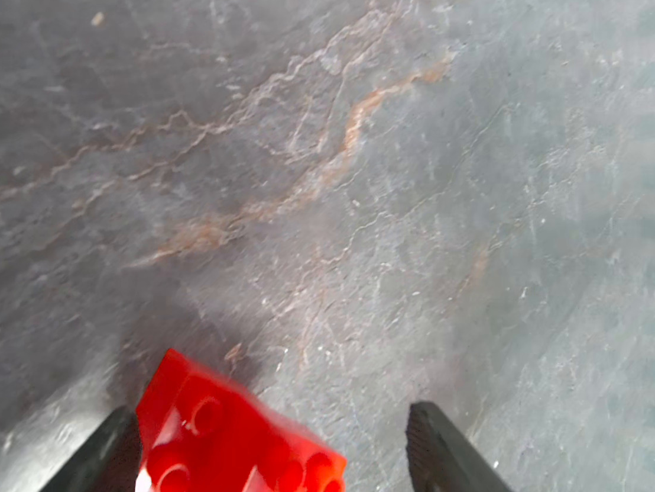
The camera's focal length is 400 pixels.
Move the jaws to point at the lego at (237,468): how far each way? 8 mm left / 10 mm down
Please report the distance between the lens and the lego at (237,468). approx. 97 mm
